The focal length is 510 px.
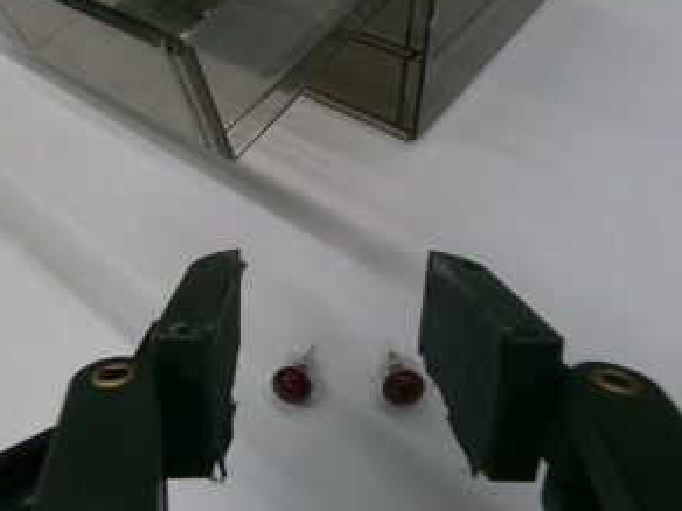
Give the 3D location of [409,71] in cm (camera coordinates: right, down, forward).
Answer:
(2.3, -6.3, 17.5)

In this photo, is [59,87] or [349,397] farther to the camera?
[59,87]

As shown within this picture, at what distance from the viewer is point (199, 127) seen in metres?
0.103

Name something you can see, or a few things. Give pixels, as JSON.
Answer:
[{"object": "smoky clear compartment box", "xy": [255, 31]}]

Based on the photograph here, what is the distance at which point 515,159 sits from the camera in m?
0.193

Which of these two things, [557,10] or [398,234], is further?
[557,10]

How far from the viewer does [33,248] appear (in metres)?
0.175

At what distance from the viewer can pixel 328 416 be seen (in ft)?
0.470

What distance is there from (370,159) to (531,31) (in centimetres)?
10.4

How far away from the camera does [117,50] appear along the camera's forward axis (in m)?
0.097

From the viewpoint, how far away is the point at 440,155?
19.6cm

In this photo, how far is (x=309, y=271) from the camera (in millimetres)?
168

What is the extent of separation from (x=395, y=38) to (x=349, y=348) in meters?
0.102

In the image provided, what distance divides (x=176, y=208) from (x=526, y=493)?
0.142 meters

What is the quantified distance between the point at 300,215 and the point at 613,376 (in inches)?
4.93

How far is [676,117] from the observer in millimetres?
203

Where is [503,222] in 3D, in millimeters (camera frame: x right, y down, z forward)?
(54, -11, 178)

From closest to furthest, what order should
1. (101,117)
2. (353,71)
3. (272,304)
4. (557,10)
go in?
(272,304) → (353,71) → (101,117) → (557,10)
